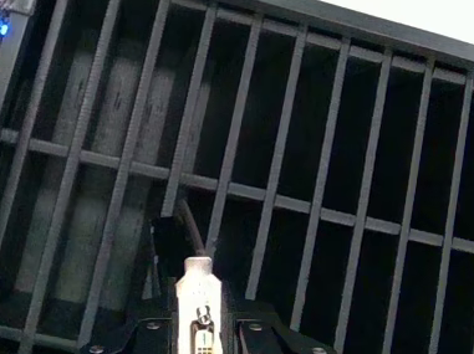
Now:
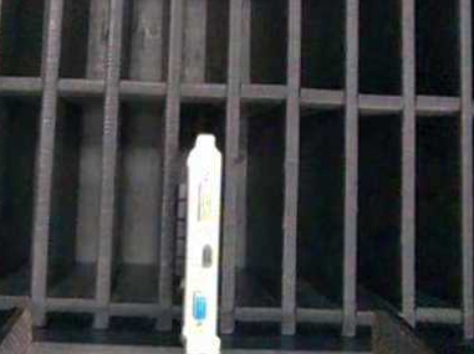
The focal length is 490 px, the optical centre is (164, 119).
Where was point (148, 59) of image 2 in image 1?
[151, 131]
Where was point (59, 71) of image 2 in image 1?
[83, 143]
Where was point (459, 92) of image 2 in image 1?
[401, 219]
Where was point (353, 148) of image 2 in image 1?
[310, 250]
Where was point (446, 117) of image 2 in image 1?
[387, 236]
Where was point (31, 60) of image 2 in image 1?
[53, 116]
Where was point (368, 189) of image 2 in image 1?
[316, 282]
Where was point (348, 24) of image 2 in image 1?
[324, 148]
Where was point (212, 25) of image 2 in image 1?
[211, 116]
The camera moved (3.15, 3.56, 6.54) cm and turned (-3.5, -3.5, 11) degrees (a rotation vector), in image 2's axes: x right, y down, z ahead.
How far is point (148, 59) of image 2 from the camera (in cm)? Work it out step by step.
Match in image 1: (151, 131)
Lens distortion: small
With the camera's turn undone = (151, 131) rotated by (3.5, 3.5, -11) degrees = (180, 101)
Disparity in y = 101 - 59 = 42 px
Pixels from centre = 101 - 119 = -18 px
Depth = (focal length × move down - pixels from centre × move ahead) / disparity = (490 × 3.56 - (-18) × 6.54) / 42 = (1744.4 - (-117.72)) / 42 = 1862.12 / 42 = 44.3 cm
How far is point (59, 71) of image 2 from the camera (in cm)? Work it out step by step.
Match in image 1: (83, 143)
Lens distortion: small
With the camera's turn undone = (83, 143) rotated by (3.5, 3.5, -11) degrees = (117, 125)
Disparity in x = 117 - 59 = 58 px
Pixels from centre = 117 - 164 = -47 px
Depth = (focal length × move right - pixels from centre × move ahead) / disparity = (490 × 3.15 - (-47) × 6.54) / 58 = (1543.5 - (-307.38)) / 58 = 1850.88 / 58 = 31.9 cm
